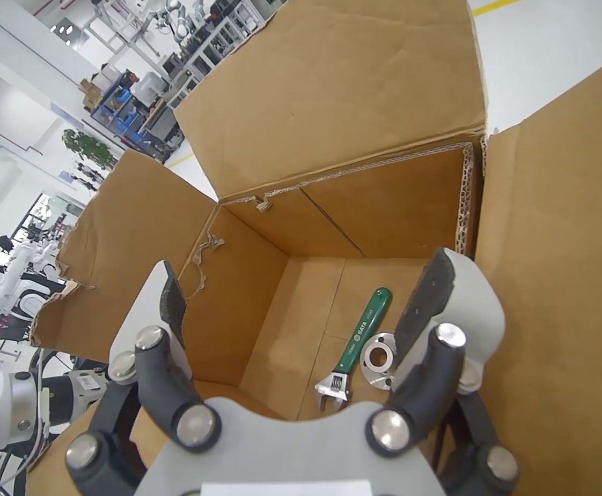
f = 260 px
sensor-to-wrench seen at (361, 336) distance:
28 cm
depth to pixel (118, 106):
498 cm
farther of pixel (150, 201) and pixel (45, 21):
pixel (45, 21)
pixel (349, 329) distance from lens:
31 cm
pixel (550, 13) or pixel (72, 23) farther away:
pixel (72, 23)
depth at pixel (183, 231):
32 cm
